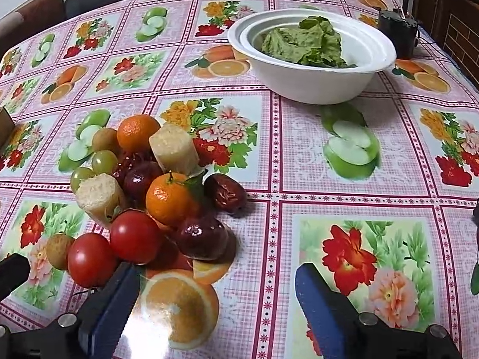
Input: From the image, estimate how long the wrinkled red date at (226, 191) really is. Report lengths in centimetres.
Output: 3.0 centimetres
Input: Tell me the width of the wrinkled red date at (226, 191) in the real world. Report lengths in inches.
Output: 0.8 inches
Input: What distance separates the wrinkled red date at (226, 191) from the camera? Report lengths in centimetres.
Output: 16.3 centimetres
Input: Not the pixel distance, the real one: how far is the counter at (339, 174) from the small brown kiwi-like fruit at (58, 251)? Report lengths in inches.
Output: 7.9 inches
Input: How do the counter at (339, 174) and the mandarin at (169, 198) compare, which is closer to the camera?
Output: The mandarin
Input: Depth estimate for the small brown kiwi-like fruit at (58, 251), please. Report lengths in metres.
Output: 0.151 metres
